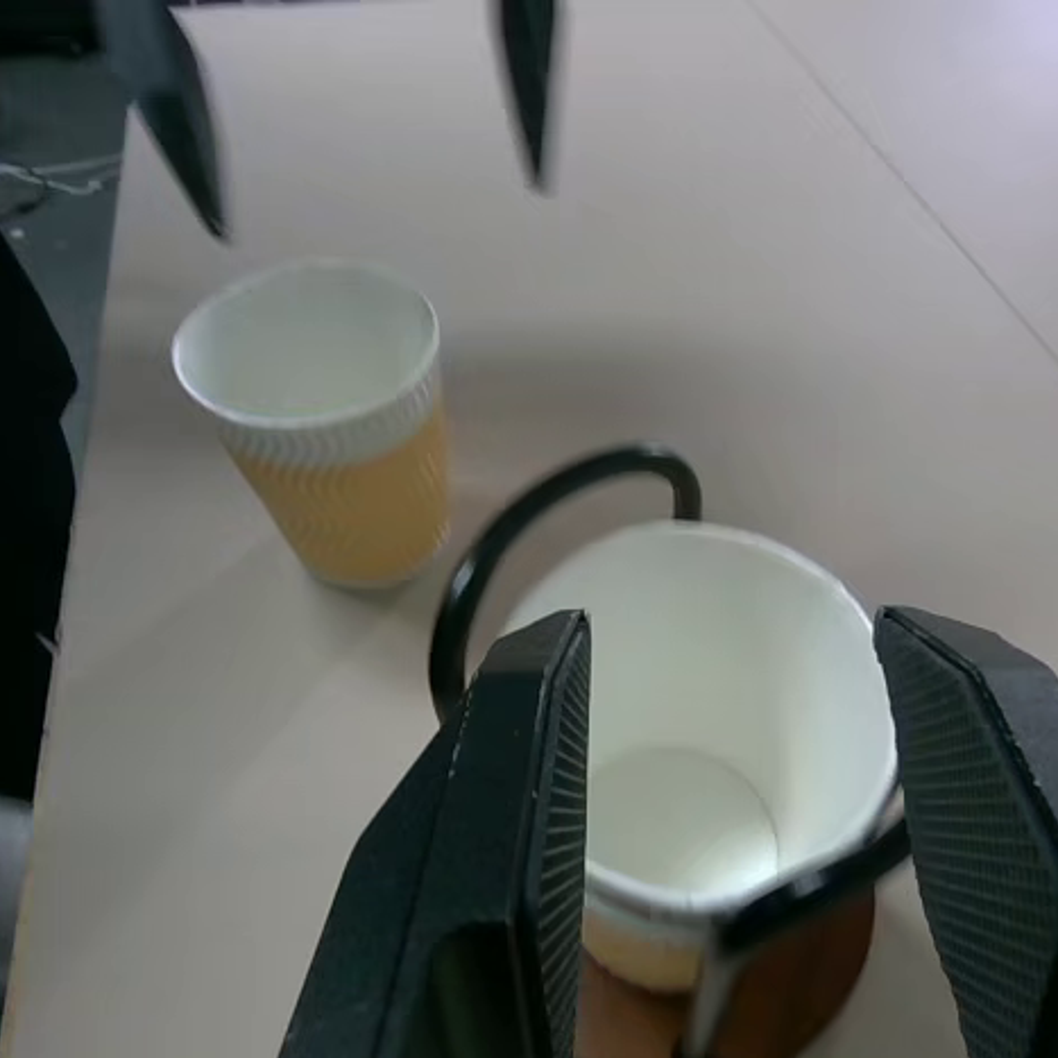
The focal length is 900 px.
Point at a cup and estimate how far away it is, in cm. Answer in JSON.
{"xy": [311, 361], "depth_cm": 26.9}
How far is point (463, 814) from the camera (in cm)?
6.6
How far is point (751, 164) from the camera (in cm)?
46.9
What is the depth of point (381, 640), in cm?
28.8
